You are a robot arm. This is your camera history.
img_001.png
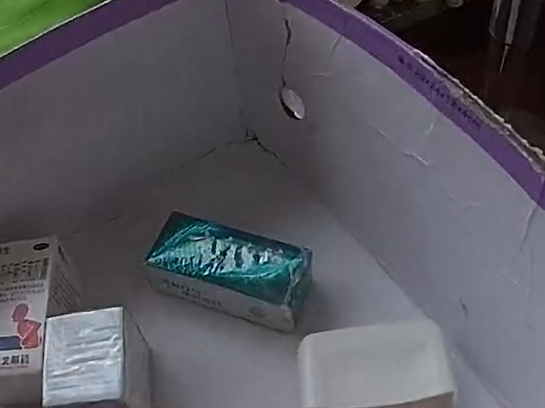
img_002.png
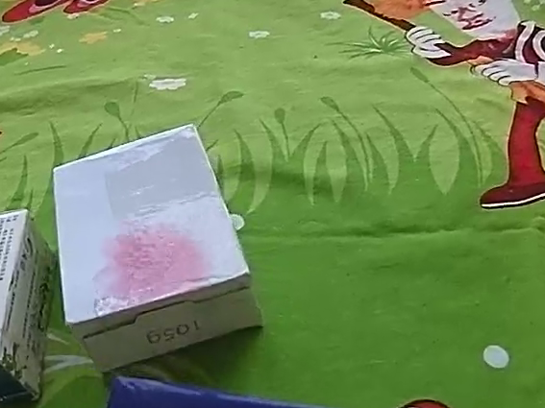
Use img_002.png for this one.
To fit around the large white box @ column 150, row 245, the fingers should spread 6.6cm.
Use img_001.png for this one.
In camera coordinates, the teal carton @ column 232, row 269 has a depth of 25.1cm.
